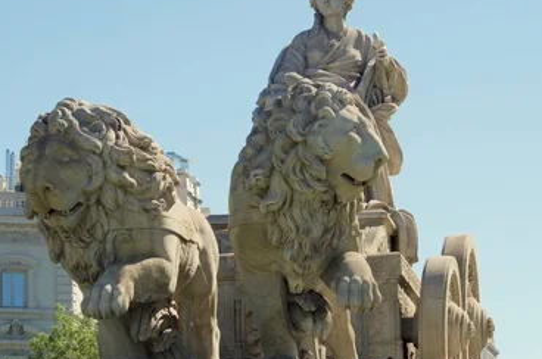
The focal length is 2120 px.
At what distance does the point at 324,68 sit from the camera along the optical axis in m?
19.3

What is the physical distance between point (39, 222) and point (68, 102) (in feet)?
3.31

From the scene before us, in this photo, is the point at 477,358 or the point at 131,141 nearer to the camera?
the point at 131,141

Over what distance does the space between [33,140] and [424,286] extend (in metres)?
3.91

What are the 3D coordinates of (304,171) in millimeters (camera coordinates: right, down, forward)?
(234, -57, 14947)

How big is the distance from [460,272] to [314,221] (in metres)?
3.99

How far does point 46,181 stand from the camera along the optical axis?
15.0 meters

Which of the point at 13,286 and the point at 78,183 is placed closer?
the point at 78,183

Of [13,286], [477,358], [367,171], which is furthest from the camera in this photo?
[13,286]

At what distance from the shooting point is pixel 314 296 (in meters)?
15.8

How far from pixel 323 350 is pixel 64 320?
36.5 metres

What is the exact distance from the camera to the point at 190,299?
15.9 meters

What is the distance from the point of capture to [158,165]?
15232 mm

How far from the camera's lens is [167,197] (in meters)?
15.3

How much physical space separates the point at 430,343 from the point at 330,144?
297 cm

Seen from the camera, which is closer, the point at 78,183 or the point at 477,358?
the point at 78,183

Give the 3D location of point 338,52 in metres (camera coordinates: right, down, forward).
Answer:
(0.61, -1.16, 19.35)

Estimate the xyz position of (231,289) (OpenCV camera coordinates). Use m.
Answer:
(-0.32, 0.90, 17.37)

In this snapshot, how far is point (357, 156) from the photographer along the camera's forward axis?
48.8 feet

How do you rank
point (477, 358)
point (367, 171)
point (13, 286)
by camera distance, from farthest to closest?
point (13, 286) > point (477, 358) > point (367, 171)

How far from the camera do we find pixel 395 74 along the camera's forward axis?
63.7 ft

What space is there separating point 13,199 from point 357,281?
54515 mm

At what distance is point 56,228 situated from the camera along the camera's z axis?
603 inches
